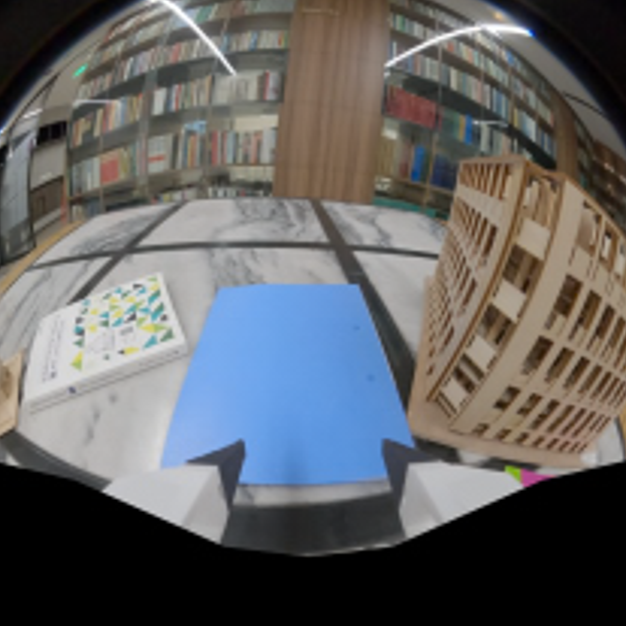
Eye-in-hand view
- camera proximity the light wooden slatted rack at x=533, y=316 vs the cover at x=104, y=337: the light wooden slatted rack
- point x=313, y=234 distance to camera: 720 mm
- depth diff point x=167, y=343 - point x=273, y=415: 50 mm
- point x=436, y=240 range from camera: 852 mm
- depth of the flat blue rectangular folder at x=291, y=382: 273 mm
- farther target (point x=485, y=433, point x=119, y=240): point x=119, y=240
- camera range to point x=261, y=530: 151 mm
- point x=167, y=343 to the flat blue rectangular folder at x=291, y=382 dist: 160 mm
